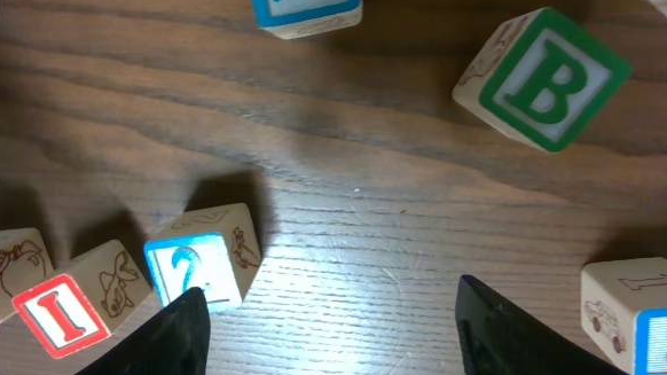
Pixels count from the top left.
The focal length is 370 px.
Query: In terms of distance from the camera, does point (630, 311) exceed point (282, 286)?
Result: no
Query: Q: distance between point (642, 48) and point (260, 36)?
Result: 0.129 m
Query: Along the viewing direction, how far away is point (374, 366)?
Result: 0.168 m
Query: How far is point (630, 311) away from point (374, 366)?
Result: 0.099 m
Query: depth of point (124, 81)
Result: 0.139 m
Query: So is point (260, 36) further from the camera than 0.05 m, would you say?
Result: yes
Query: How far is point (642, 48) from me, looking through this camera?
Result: 0.125 m
